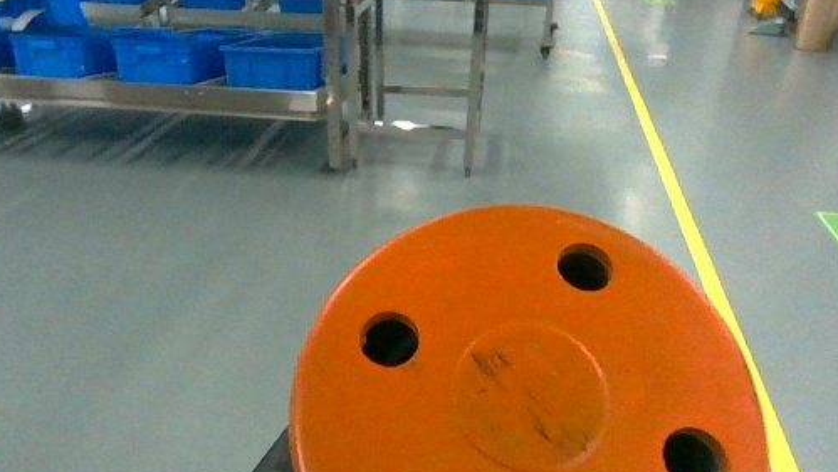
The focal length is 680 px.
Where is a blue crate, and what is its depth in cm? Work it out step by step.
Pixel: (256, 68)
Edges: (225, 62), (323, 62)
Apparent size = 323 − 225 = 98 px
Real size ≈ 34.9 cm
Depth = focal length × real size ÷ apparent size = 680 × 34.9 ÷ 98 = 242.2 cm
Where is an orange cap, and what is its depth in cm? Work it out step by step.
Pixel: (528, 437)
Edges: (291, 431), (763, 431)
Apparent size = 763 − 291 = 472 px
Real size ≈ 4.5 cm
Depth = focal length × real size ÷ apparent size = 680 × 4.5 ÷ 472 = 6.5 cm
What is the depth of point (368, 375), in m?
0.066
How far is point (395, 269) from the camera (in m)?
0.069
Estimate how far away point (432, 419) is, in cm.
6.5
